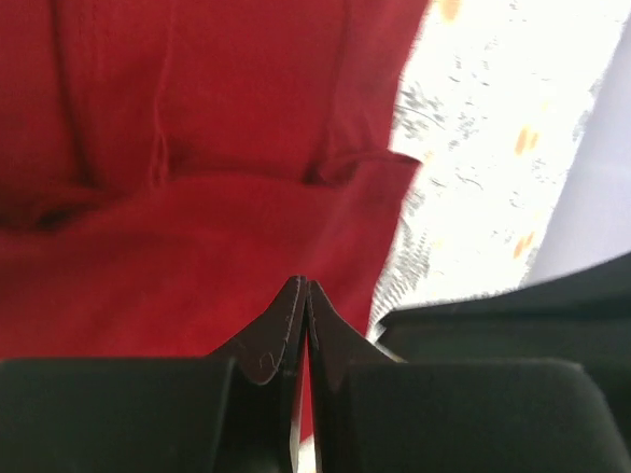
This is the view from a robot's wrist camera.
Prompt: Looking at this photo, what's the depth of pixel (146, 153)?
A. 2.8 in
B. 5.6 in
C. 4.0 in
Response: B

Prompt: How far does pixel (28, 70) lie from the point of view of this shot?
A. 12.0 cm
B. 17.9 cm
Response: A

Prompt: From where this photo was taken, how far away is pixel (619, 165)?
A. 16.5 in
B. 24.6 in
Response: B

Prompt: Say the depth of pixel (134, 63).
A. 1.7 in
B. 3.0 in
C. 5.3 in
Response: C

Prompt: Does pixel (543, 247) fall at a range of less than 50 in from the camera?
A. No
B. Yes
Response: B

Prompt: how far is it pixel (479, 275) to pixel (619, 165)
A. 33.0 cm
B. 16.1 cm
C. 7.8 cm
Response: A

